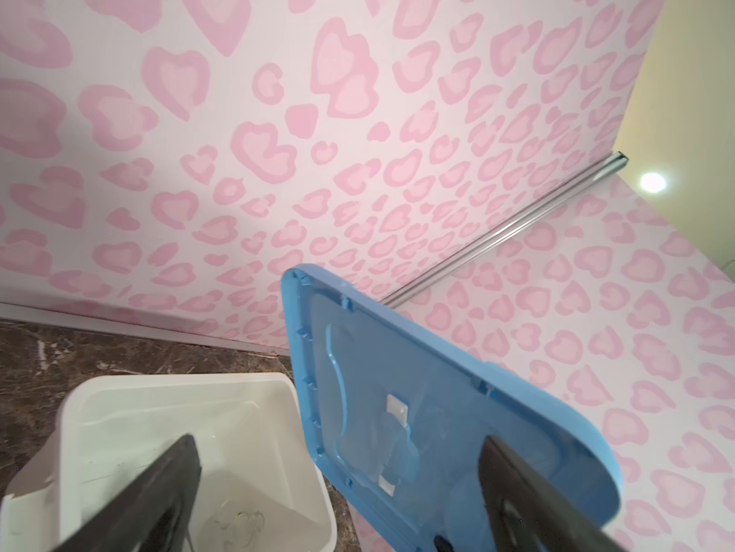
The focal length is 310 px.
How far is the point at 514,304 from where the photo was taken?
81.8cm

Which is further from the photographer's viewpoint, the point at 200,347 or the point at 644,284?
the point at 644,284

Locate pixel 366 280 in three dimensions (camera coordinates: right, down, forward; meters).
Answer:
(-0.007, 0.011, 0.781)

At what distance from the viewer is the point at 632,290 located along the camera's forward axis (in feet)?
2.43

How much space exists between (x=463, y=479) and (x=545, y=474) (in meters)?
0.08

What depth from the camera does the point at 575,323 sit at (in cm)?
76.4

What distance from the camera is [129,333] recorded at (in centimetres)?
49.1

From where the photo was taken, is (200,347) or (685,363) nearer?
(200,347)

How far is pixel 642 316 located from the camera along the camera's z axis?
72.4 centimetres

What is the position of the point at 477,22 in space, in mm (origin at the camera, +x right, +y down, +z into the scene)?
(133, -290, 394)

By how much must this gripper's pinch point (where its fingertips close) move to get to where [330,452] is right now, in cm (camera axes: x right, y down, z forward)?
(-3.7, 15.3, 28.7)

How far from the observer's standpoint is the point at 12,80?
224 mm

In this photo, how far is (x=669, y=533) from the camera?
634 millimetres

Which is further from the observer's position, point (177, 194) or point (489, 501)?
point (177, 194)

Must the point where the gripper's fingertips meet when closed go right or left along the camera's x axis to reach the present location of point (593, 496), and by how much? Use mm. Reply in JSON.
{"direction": "right", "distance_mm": 121}

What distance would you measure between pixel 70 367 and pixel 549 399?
54.5 cm

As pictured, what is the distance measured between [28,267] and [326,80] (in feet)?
1.41

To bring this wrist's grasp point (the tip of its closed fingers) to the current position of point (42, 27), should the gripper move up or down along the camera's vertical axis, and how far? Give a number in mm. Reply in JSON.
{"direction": "up", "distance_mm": 232}

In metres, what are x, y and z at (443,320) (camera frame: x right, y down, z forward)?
(0.201, 0.114, 0.872)

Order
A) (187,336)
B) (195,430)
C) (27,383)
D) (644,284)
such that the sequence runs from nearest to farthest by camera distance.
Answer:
(27,383) → (195,430) → (187,336) → (644,284)

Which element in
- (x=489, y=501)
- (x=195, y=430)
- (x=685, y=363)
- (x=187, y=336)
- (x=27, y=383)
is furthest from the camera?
(x=685, y=363)

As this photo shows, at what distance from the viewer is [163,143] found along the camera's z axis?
319 mm

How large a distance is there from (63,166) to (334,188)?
1.085ft

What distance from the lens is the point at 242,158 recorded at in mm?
378

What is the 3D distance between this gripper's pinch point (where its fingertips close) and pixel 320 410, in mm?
273

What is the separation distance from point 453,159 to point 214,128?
1.331 ft

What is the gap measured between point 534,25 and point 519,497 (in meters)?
0.54
